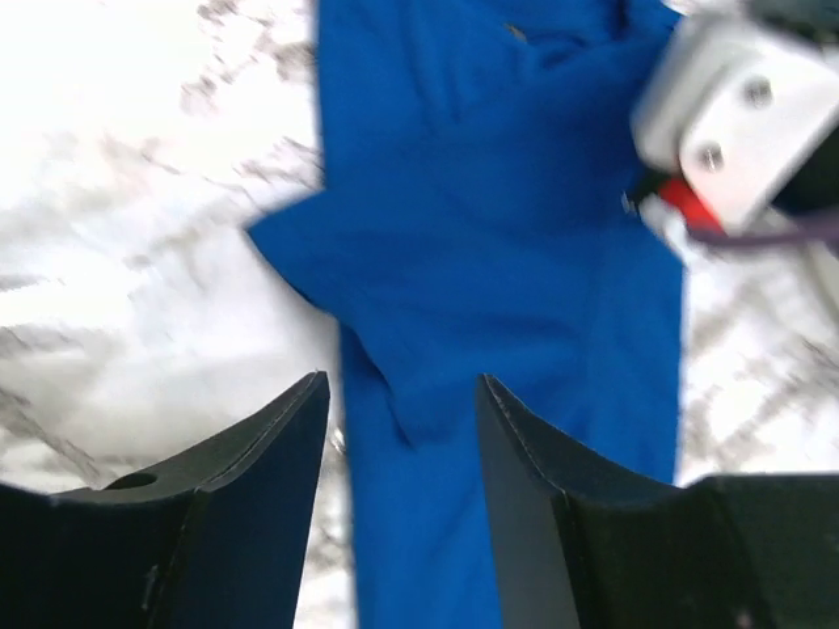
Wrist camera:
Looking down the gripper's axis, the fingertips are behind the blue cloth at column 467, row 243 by 11.0 cm.
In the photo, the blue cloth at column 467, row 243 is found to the right of the gripper.
